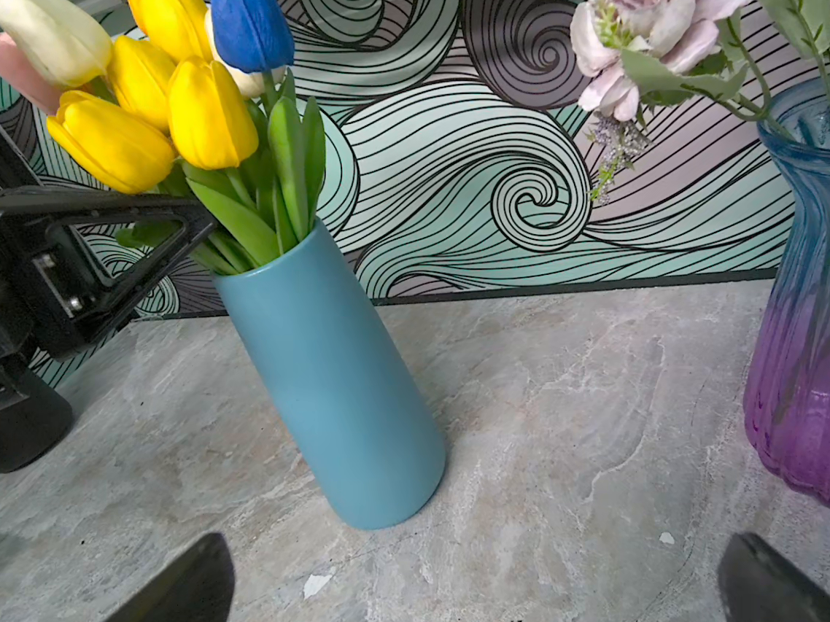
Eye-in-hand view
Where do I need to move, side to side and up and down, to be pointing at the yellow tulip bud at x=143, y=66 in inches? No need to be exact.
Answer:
6 left and 3 up
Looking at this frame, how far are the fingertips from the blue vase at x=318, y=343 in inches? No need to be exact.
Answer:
8
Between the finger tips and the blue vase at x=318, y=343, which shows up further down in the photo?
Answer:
the finger tips
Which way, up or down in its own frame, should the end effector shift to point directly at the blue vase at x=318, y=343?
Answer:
down
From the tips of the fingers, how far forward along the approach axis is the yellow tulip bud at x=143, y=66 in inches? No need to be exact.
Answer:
7
